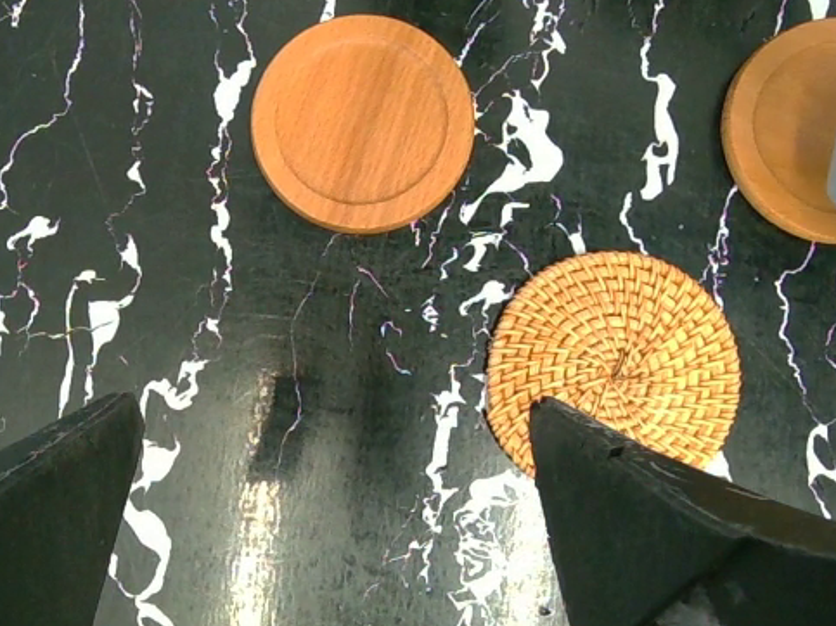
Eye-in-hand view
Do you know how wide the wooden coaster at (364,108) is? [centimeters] Maybe 8.9 cm.
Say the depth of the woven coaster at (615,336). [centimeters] 26.1 cm from the camera.
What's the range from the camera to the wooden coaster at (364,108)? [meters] Roughly 0.272 m.
